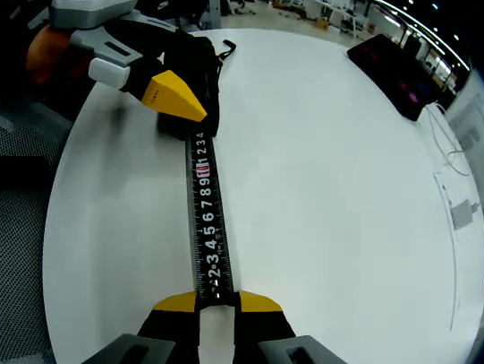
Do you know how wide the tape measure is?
2.2 centimetres
